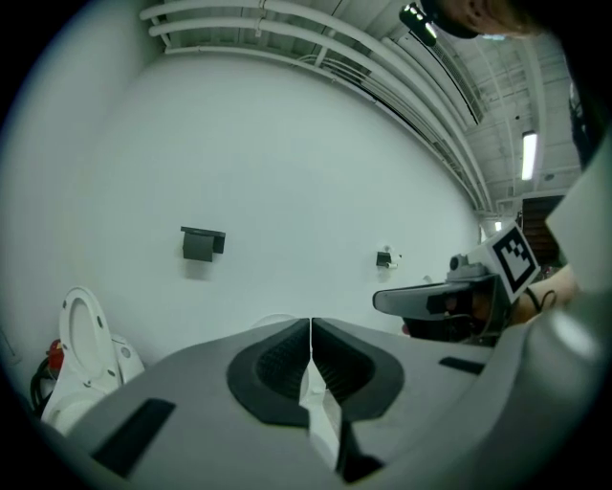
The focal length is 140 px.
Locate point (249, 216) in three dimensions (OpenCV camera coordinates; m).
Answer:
(-0.290, -0.140, 0.674)

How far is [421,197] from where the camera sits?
120.2 centimetres

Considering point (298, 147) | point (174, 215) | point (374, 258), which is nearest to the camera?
point (174, 215)

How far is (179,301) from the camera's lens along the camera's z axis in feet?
1.788

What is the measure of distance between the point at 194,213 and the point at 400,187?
147.3cm

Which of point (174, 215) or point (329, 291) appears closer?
point (174, 215)

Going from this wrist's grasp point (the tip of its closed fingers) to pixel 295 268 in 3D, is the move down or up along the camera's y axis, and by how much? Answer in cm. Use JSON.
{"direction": "down", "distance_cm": 7.1}

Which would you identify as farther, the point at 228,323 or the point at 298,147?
the point at 298,147

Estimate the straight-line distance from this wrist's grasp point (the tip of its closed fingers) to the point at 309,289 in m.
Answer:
0.701

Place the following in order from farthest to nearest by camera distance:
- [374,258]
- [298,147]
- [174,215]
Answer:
[374,258]
[298,147]
[174,215]

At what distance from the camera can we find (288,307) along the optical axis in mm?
741

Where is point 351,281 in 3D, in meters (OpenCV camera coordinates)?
(0.278, 0.235, 0.883)

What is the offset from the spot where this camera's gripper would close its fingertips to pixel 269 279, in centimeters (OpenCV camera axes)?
(-20.5, 12.4, 59.8)

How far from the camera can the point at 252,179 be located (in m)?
0.676

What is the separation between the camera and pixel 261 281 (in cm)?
69.5

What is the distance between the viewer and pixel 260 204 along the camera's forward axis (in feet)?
2.271

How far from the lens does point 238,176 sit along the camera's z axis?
650 mm

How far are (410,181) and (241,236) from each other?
4.938 feet

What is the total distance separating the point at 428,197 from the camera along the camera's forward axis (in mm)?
1269

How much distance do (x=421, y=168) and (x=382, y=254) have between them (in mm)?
1215

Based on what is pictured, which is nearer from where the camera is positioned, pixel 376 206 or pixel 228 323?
pixel 228 323

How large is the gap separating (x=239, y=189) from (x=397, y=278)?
1.258 meters

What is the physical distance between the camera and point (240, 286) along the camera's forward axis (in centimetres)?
65.9

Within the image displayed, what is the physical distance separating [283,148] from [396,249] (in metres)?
1.070

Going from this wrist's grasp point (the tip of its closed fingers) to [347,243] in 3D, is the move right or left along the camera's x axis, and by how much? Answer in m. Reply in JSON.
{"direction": "right", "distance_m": 0.238}

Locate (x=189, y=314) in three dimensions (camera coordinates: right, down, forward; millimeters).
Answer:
(-592, 348, 562)

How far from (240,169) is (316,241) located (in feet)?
1.842
